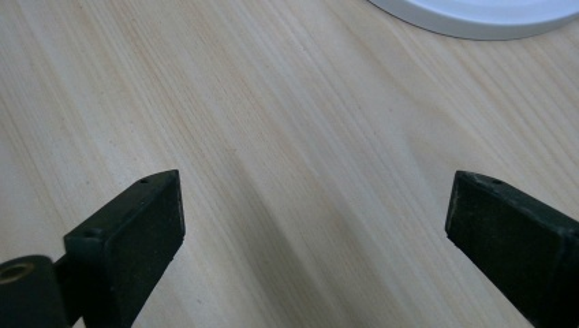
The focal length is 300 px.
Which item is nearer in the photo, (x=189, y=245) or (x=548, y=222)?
(x=548, y=222)

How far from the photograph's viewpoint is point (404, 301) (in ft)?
0.442

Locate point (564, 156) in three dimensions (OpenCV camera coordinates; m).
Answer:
(0.142, -0.004, 0.152)

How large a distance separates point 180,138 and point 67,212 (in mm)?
61

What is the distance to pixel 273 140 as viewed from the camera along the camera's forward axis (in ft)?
0.481

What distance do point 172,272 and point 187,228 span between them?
0.020 metres

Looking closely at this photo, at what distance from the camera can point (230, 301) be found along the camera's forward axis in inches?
5.17

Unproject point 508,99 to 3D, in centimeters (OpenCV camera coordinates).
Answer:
(11.7, -3.4, 15.7)

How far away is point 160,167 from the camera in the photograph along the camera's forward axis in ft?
0.465

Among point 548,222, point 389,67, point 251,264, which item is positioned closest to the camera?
point 548,222

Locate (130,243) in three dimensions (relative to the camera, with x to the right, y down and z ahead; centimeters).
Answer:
(-3.4, 1.7, 6.3)

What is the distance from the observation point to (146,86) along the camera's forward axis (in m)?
0.149

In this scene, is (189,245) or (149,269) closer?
(149,269)

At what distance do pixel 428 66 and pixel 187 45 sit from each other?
128mm

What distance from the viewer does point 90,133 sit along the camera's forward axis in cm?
14.3

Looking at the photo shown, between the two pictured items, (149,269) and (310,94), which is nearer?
(149,269)

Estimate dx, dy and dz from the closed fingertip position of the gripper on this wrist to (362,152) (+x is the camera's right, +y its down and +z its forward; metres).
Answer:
(0.028, -0.012, 0.035)

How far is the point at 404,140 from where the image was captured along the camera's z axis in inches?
5.89

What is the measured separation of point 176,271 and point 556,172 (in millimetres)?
192

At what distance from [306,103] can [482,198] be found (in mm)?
93

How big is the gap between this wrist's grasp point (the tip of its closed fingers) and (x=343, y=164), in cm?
3.8

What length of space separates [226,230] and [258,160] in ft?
0.118

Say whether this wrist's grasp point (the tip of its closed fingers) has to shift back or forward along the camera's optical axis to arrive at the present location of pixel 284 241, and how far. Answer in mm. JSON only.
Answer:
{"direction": "forward", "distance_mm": 25}

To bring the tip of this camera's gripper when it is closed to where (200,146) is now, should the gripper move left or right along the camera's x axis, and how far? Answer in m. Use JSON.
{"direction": "left", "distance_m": 0.052}

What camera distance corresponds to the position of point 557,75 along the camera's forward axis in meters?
0.161

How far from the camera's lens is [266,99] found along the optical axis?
0.151m

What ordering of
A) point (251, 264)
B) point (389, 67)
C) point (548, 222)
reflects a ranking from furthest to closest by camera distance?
point (389, 67), point (251, 264), point (548, 222)
